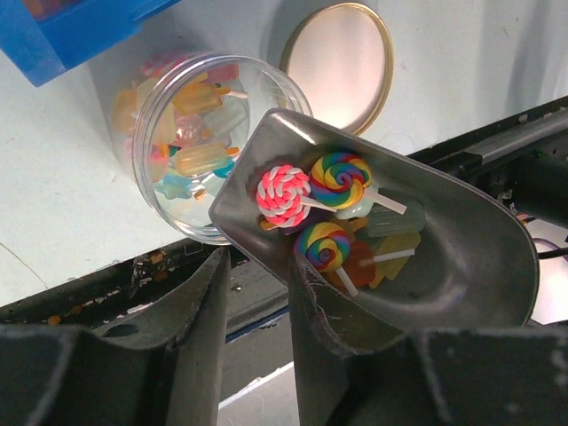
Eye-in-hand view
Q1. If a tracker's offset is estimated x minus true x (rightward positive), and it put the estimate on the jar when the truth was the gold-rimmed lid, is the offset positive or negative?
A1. negative

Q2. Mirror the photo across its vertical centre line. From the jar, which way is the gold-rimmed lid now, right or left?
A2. left

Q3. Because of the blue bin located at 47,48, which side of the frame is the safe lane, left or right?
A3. right

